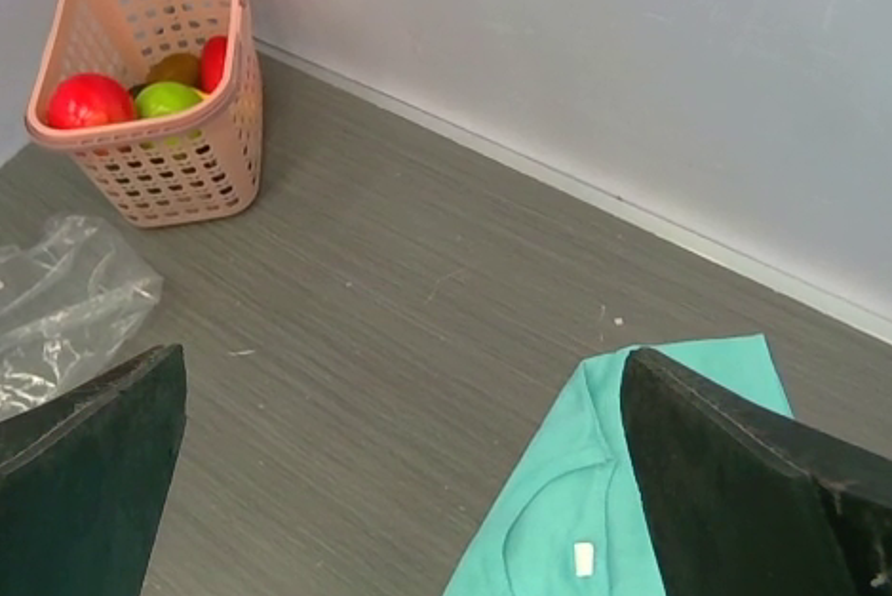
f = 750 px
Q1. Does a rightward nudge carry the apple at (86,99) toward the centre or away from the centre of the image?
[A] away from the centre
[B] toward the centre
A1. [B]

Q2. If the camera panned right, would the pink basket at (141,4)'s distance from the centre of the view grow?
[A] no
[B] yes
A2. [B]

